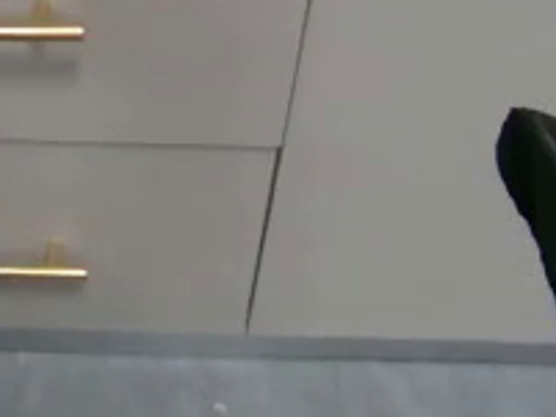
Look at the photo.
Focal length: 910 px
> Tell me the distance from the viewpoint to the spot at pixel (430, 67). Answer in m.
Depth: 0.625 meters.
> How far from the camera would you say the spot at pixel (416, 70) is, in m?
The depth is 0.624 meters.
> By how much does the camera's distance to the spot at pixel (408, 67) exceed its distance to the spot at pixel (62, 4), in m?
It's 0.082 meters farther away.
> Is the spot at pixel (67, 343) nearer than 0.4 meters to the camera or not? Answer yes or no.
No
